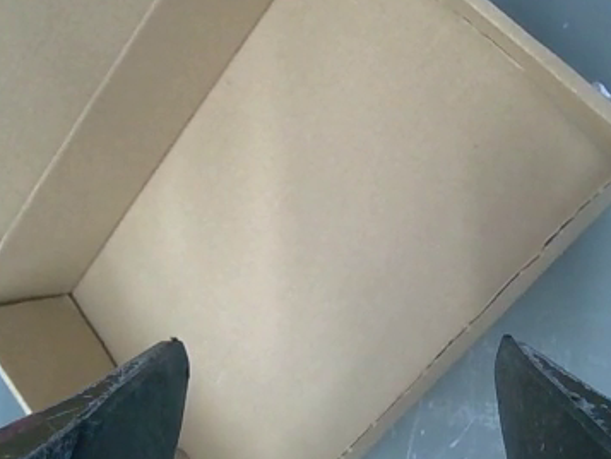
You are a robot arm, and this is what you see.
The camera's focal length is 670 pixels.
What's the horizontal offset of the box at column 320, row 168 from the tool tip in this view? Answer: left 1.3 cm
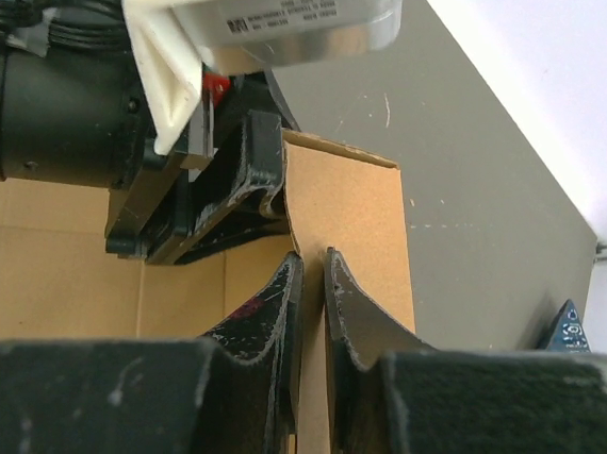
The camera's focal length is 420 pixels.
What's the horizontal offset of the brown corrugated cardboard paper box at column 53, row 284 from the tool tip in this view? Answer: left 15.9 cm
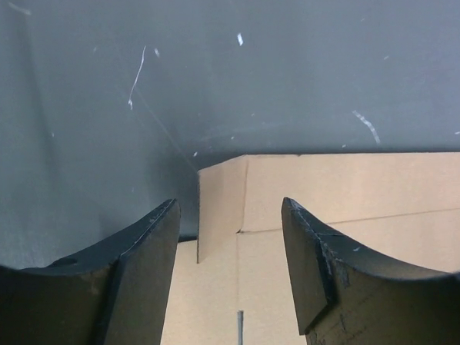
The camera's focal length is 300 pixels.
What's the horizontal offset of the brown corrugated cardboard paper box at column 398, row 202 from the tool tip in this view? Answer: right 15.9 cm
